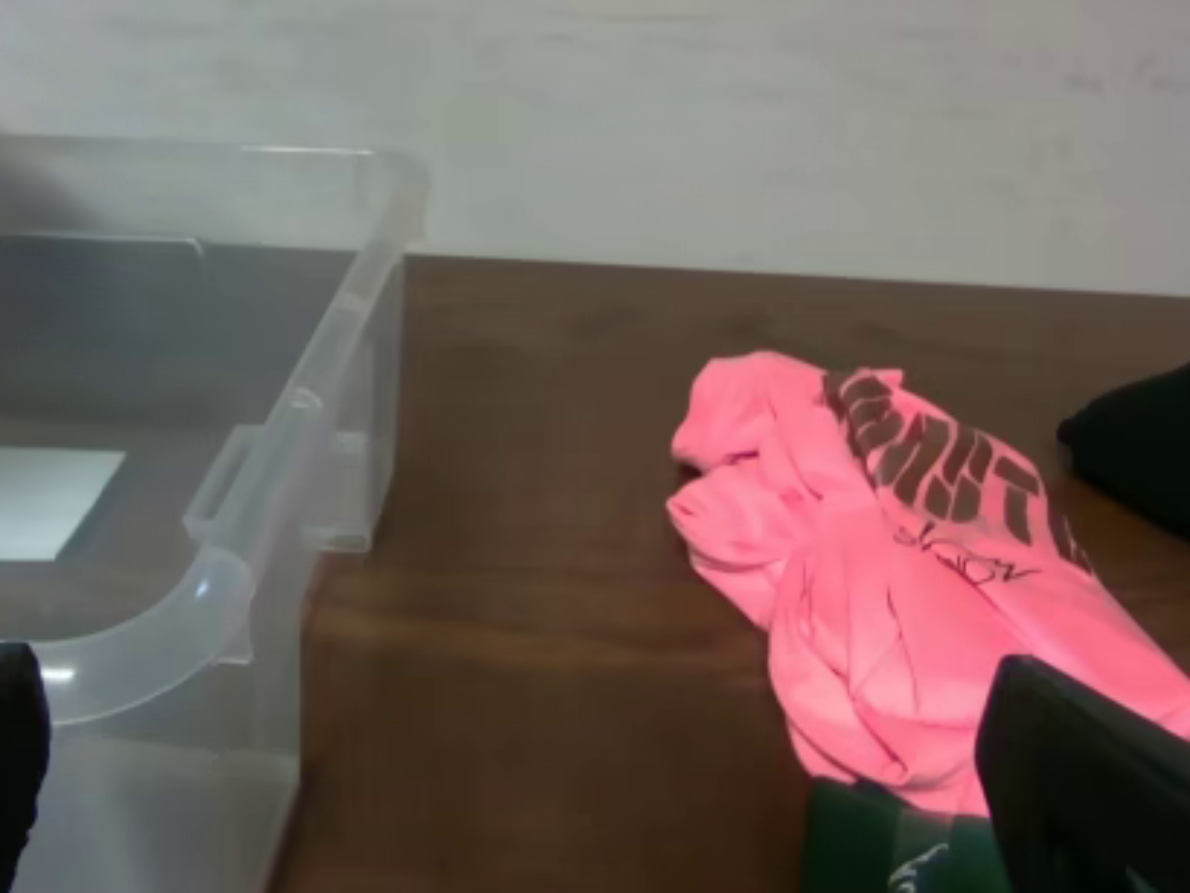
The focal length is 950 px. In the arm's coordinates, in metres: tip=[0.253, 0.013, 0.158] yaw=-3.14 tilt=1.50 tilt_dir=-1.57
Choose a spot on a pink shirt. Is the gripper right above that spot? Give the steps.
Pink shirt: pixel (900, 562)
Spot straight below the gripper: below the image
Error right in the image ≈ 0.122 m
Error up in the image ≈ 0.176 m
Image right, in the arm's axes = (cos(yaw), sin(yaw)) = (cos(-3.14), sin(-3.14)) = (-1.000, -0.002)
Image up, in the arm's axes = (-sin(yaw), cos(yaw)) = (0.002, -1.000)
Move = error right × image right + error up × image up = 0.122 × (-1.000, -0.002) + 0.176 × (0.002, -1.000) = (-0.122, -0.176) m
New position = tip + move = (0.253, 0.013) + (-0.122, -0.176) = (0.131, -0.163) m
Length of the move = √((-0.122)² + (-0.176)²) = 0.214 m
Lined up (within 0.02 m)? 0.214 ≥ 0.02, so no
